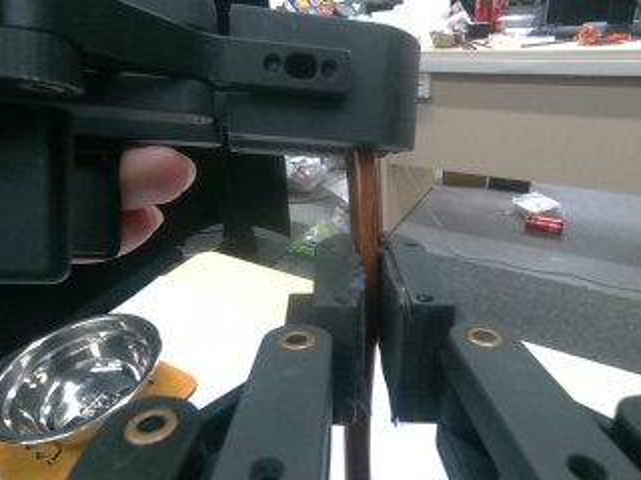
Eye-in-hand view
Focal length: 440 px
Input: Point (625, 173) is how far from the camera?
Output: About 1.317 meters from the camera.
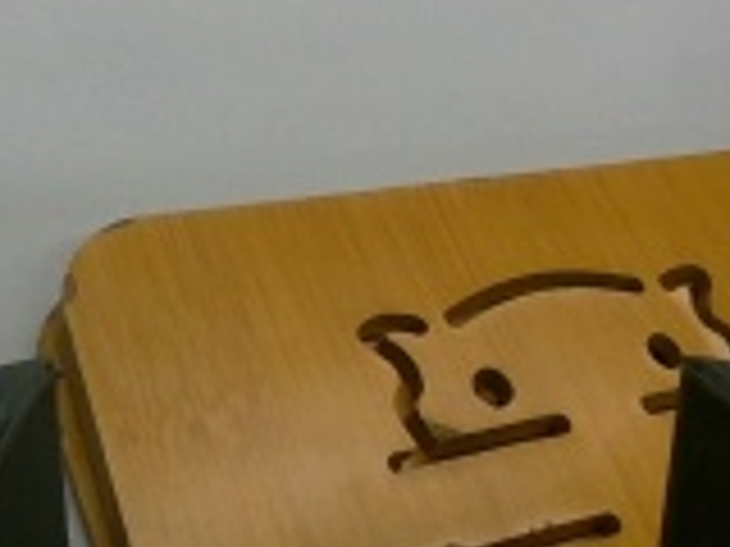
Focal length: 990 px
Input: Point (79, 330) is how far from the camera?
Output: About 0.130 meters from the camera.
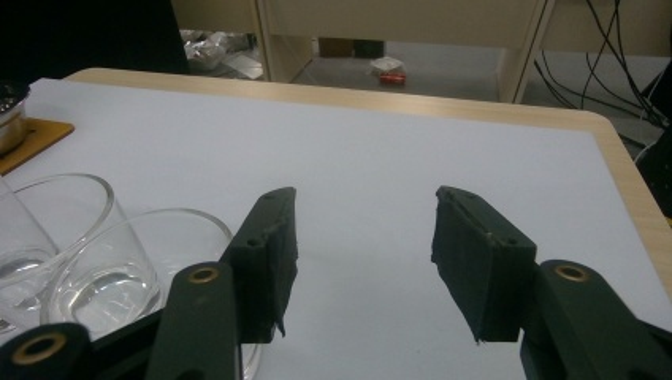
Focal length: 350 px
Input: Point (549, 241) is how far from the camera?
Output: About 0.248 meters from the camera.
